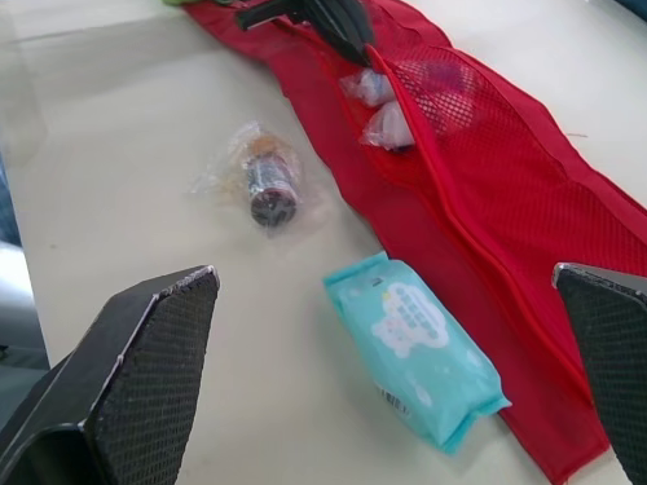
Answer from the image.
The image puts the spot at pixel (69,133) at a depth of 35.0 cm.
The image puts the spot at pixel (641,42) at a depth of 48.0 cm.
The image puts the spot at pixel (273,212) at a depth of 30.3 cm.
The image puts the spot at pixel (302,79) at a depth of 38.9 cm.
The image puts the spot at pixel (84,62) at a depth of 40.3 cm.
